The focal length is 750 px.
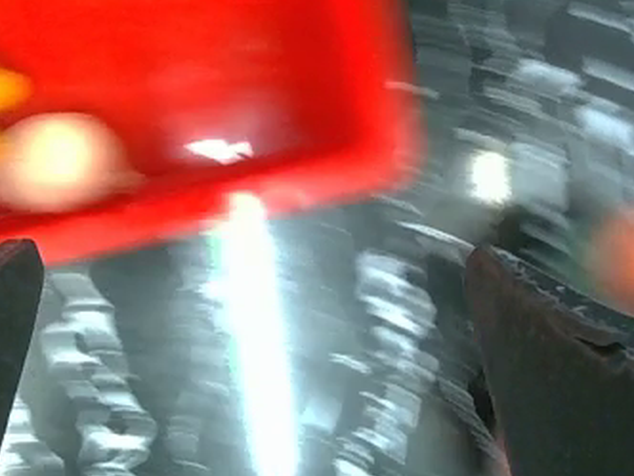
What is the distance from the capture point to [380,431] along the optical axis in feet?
1.373

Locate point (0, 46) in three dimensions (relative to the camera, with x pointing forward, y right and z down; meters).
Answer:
(0.339, -0.152, -0.091)

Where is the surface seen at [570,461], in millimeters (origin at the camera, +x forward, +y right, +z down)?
(106, 34, 30)

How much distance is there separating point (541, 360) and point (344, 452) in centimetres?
31.5

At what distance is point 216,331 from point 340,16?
17.3cm

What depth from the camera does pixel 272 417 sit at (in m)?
0.401

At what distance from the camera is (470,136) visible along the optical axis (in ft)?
1.373

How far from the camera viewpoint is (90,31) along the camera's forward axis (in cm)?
35.0

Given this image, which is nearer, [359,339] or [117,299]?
[117,299]

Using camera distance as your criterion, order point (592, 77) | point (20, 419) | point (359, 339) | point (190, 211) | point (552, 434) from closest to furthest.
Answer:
point (552, 434)
point (190, 211)
point (20, 419)
point (359, 339)
point (592, 77)

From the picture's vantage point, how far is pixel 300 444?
16.00 inches

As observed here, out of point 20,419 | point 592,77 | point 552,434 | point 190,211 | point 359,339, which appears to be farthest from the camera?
point 592,77

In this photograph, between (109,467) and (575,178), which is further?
(575,178)

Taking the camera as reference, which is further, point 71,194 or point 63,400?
point 63,400

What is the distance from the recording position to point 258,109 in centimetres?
37.7

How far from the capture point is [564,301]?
11.1 centimetres

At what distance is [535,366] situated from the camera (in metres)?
0.117

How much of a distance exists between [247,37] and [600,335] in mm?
306

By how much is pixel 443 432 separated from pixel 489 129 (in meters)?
0.171

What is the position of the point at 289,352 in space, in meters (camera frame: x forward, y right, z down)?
(0.400, -0.015, 0.060)

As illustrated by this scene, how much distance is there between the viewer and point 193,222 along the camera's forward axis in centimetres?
30.1

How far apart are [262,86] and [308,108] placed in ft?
0.091
